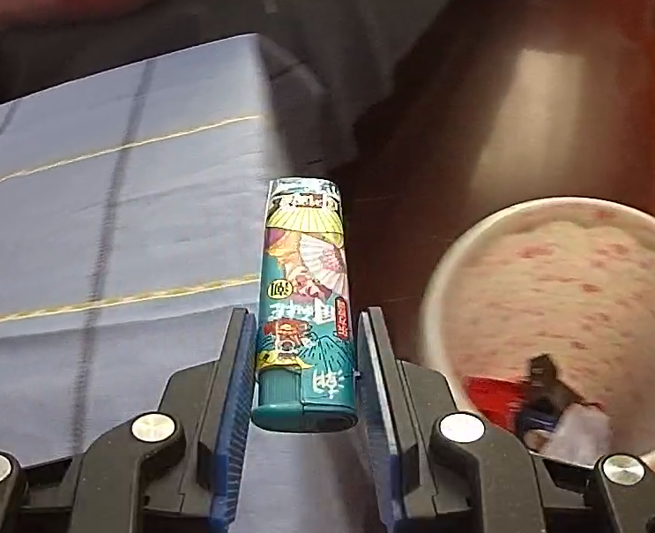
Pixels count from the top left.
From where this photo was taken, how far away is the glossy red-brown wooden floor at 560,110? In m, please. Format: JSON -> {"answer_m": 1.145}
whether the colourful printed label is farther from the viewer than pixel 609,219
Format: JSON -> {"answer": false}
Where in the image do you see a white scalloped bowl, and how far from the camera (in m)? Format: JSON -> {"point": null, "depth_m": null}
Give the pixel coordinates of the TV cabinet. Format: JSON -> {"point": null}
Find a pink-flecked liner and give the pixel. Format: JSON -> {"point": [577, 278]}
